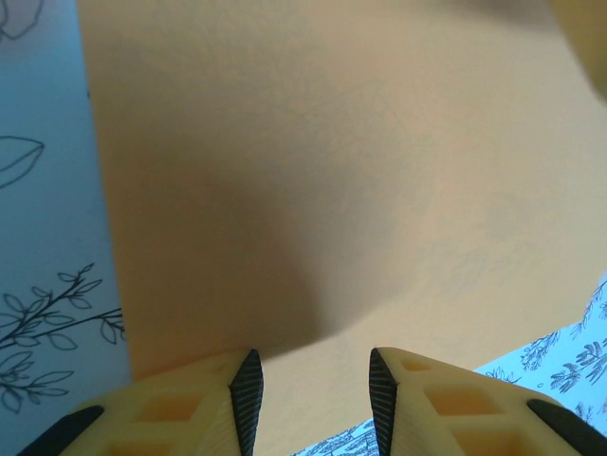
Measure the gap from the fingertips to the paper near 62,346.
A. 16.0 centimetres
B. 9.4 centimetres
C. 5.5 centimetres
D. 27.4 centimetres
C
